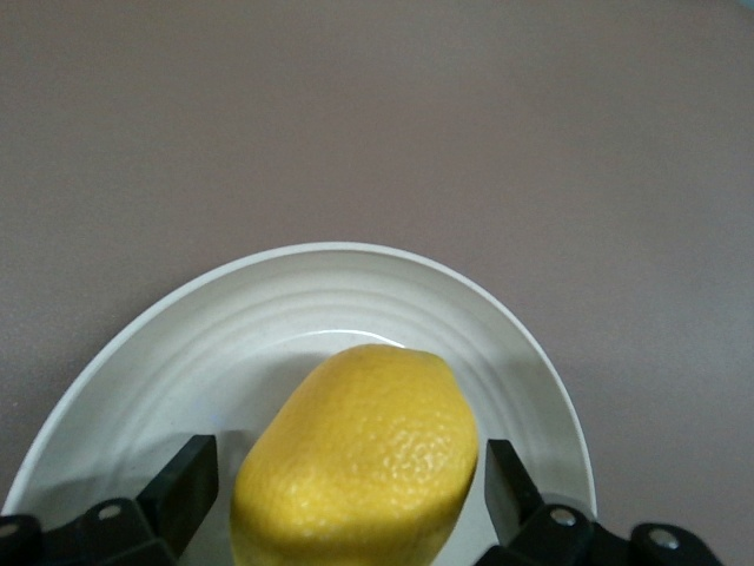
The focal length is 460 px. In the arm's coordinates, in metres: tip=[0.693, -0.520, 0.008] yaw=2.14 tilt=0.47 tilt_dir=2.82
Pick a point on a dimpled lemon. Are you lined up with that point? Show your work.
Dimpled lemon: at (359, 461)
Spot straight below the gripper: (352, 460)
Error right in the picture ≈ -0.013 m
Error up in the picture ≈ 0.009 m
Picture right, in the arm's axes = (cos(yaw), sin(yaw)) = (cos(2.14), sin(2.14)) = (-0.539, 0.842)
Picture up, in the arm's axes = (-sin(yaw), cos(yaw)) = (-0.842, -0.539)
Move = error right · picture right + error up · picture up = -0.013 · (-0.539, 0.842) + 0.009 · (-0.842, -0.539) = (-0.001, -0.016) m
New position = tip + move = (0.693, -0.520) + (-0.001, -0.016) = (0.692, -0.536) m
Distance to move = √((-0.001)² + (-0.016)²) = 0.016 m
Lined up (within 0.02 m)? 0.016 < 0.02, so yes
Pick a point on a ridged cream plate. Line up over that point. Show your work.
Ridged cream plate: at (355, 296)
Spot straight below the gripper: (352, 460)
Error right in the picture ≈ 0.000 m
Error up in the picture ≈ 0.059 m
Picture right, in the arm's axes = (cos(yaw), sin(yaw)) = (cos(2.14), sin(2.14)) = (-0.539, 0.842)
Picture up, in the arm's axes = (-sin(yaw), cos(yaw)) = (-0.842, -0.539)
Move = error right · picture right + error up · picture up = 0.000 · (-0.539, 0.842) + 0.059 · (-0.842, -0.539) = (-0.050, -0.032) m
New position = tip + move = (0.693, -0.520) + (-0.050, -0.032) = (0.643, -0.552) m
Distance to move = √((-0.050)² + (-0.032)²) = 0.059 m
Lined up already (within 0.02 m)? 0.059 ≥ 0.02, so no
